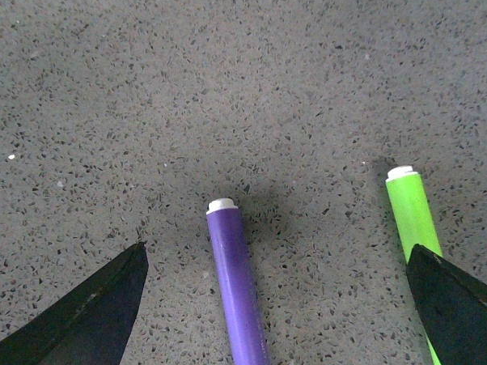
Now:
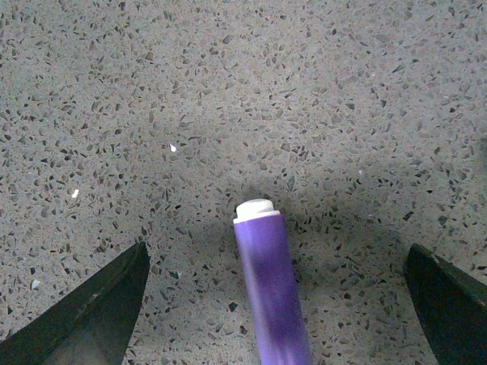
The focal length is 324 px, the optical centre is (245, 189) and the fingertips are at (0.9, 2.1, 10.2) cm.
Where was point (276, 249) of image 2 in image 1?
[235, 232]
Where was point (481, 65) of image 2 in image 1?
[372, 113]
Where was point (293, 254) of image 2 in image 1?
[248, 238]
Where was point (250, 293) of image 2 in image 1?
[217, 263]
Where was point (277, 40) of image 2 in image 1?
[239, 93]
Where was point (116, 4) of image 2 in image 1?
[127, 65]
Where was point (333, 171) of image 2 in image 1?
[276, 181]
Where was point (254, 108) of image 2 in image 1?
[222, 138]
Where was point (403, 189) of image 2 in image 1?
[322, 193]
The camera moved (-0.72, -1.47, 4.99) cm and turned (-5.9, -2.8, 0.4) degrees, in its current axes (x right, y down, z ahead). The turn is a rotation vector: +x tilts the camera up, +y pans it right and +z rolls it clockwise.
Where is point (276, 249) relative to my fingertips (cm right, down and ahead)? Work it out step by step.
Same point in image 1: (235, 232)
Lens distortion: small
Corrected for the turn = (235, 232) rotated by (5.9, 2.8, -0.4) degrees = (251, 198)
Shift in y = 198 - 249 = -51 px
Pixels from centre = 198 - 189 = 9 px
Depth = (focal length × move down - pixels from centre × move ahead) / shift = (324 × (-1.47) - 9 × 4.99) / (-51) = (-476.28 - 44.91) / (-51) = -521.19 / (-51) = 10.2 cm
Right of the camera = (x - centre x) × depth / focal length = (276 - 245) × 10.2 / 324 = 1.0 cm
Down from the camera = (y - centre y) × depth / focal length = (249 - 189) × 10.2 / 324 = 1.9 cm
From the fingertips = (right, down, depth) - fingertips = (1.0, 1.9, 10.2) - (0.9, 2.1, 10.2) = (0.1, -0.2, 0.0) cm
Between the fingers? yes
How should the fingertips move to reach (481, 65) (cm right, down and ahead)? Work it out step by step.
Same point in image 1: (372, 113)
Lens distortion: small
Corrected for the turn = (372, 113) rotated by (5.9, 2.8, -0.4) degrees = (394, 74)
Shift in x = 394 - 481 = -87 px
Pixels from centre = 394 - 245 = 149 px
Depth = (focal length × move right - pixels from centre × move ahead) / shift = (324 × (-0.72) - 149 × 4.99) / (-87) = (-233.28 - 743.51) / (-87) = -976.79 / (-87) = 11.2 cm
Right of the camera = (x - centre x) × depth / focal length = (481 - 245) × 11.2 / 324 = 8.2 cm
Down from the camera = (y - centre y) × depth / focal length = (65 - 189) × 11.2 / 324 = -4.3 cm
From the fingertips = (right, down, depth) - fingertips = (8.2, -4.3, 11.2) - (0.9, 2.1, 10.2) = (7.3, -6.4, 1.0) cm
Between the fingers? no
